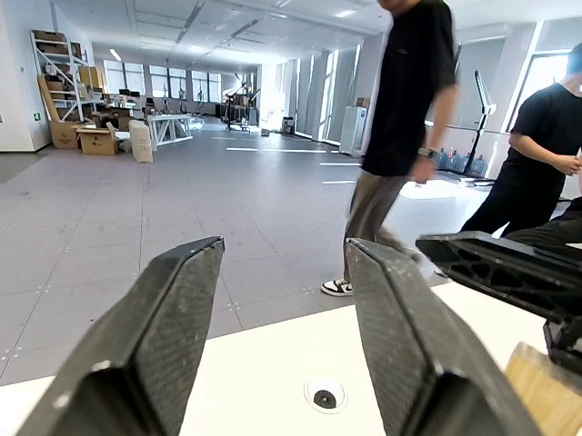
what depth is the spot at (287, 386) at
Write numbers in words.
Thirty-eight centimetres
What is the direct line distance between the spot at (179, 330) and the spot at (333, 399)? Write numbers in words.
Thirty-seven centimetres
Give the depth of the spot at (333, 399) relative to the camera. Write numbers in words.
Thirty-six centimetres
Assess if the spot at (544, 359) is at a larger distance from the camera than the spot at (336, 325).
No
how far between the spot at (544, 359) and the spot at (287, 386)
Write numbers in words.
Thirty centimetres
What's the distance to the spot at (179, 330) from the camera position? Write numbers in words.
Seven centimetres
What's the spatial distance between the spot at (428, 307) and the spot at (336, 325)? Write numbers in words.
Forty-six centimetres
